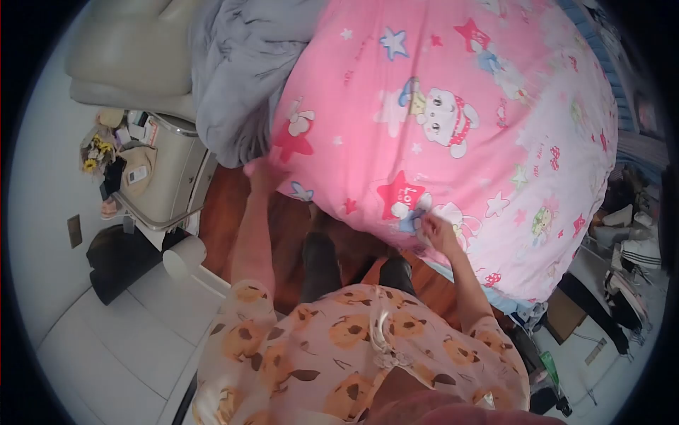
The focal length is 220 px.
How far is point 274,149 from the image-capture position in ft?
1.773

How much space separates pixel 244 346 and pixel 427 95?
0.641 meters

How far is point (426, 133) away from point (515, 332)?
7.132 ft

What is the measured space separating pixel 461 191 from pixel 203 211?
1292 millimetres

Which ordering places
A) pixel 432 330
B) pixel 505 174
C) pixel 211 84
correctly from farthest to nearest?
1. pixel 505 174
2. pixel 211 84
3. pixel 432 330

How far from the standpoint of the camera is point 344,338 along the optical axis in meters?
0.246

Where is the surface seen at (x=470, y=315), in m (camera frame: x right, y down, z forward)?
(0.269, 0.200, 0.370)

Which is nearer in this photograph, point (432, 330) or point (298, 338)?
point (298, 338)

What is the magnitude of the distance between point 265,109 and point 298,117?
0.511 ft

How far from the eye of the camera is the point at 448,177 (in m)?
0.567

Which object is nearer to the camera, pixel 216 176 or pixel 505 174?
pixel 505 174

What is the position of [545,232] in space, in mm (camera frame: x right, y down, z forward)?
(869, 50, 626)

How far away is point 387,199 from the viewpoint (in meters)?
0.583

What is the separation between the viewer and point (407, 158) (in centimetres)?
54.8

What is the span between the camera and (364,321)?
27.9 cm

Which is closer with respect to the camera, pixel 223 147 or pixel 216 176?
pixel 223 147

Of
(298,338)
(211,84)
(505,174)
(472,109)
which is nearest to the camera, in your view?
(298,338)

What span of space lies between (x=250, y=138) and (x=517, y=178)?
887 mm

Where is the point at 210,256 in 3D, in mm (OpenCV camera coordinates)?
(-873, 234, 1231)

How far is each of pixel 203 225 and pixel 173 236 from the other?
0.238 metres

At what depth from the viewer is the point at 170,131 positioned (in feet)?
1.838

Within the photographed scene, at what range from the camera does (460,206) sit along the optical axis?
59.1 centimetres

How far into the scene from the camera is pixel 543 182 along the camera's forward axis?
55.4 centimetres
